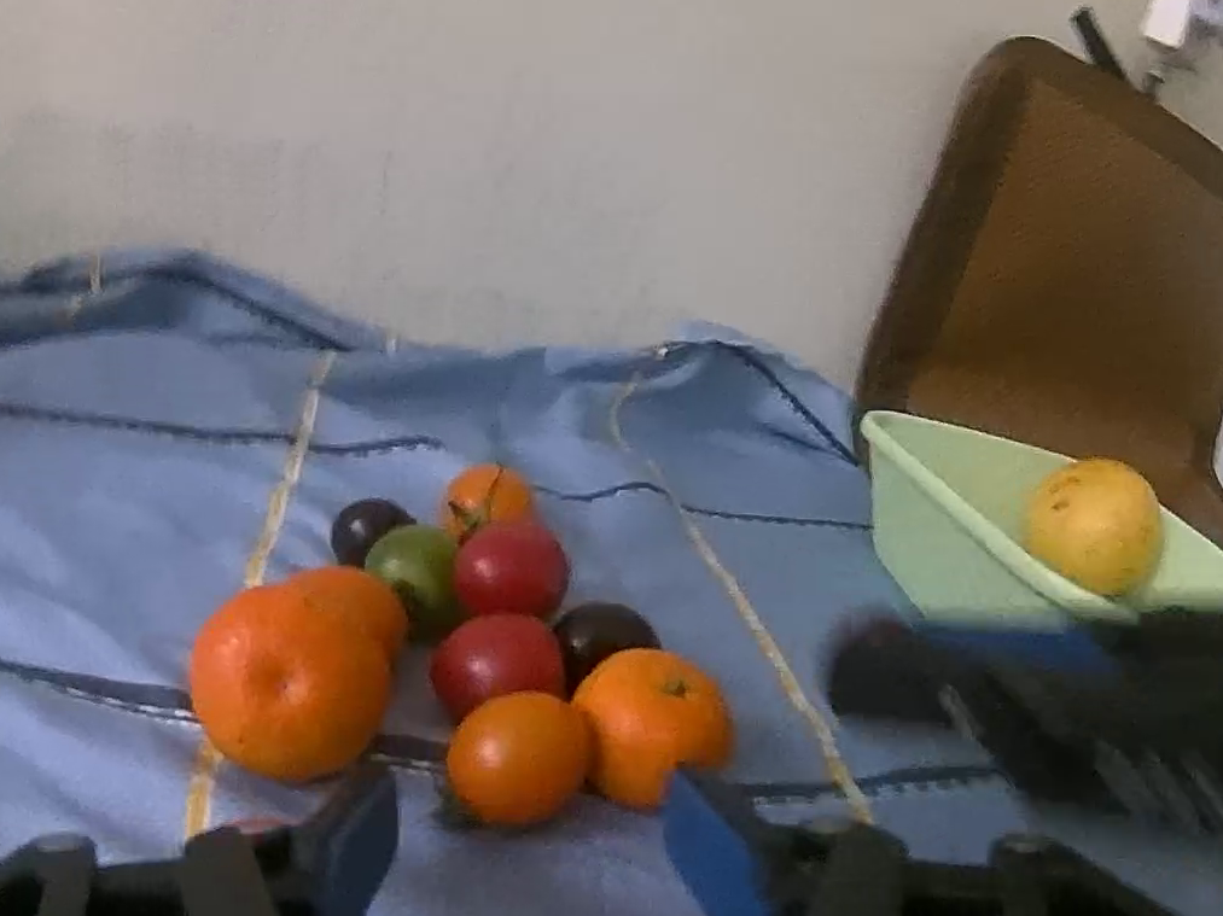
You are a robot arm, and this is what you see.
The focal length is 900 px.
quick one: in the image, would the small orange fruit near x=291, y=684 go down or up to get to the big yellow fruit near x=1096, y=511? Up.
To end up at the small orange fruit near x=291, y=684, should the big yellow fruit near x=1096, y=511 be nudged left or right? Left.
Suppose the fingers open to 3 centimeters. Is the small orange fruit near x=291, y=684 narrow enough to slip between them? No.
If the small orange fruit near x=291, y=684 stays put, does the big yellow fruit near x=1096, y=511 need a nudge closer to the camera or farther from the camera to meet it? Closer.
